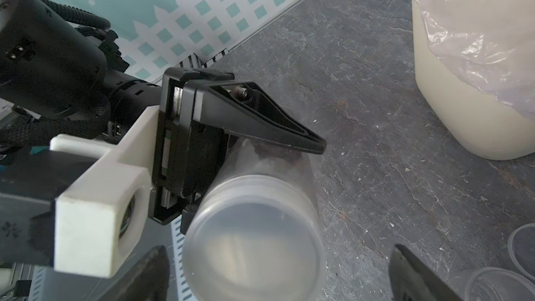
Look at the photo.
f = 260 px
### How far forward must the end effector still travel before its fingertips come level with the open jar near (509, 298)? I need it in centimetres.
about 10.5 centimetres

### In which direction and by how much should the end effector translate sideways to align with the open jar near (509, 298)? I need it in centimetres.
right: 24.5 centimetres

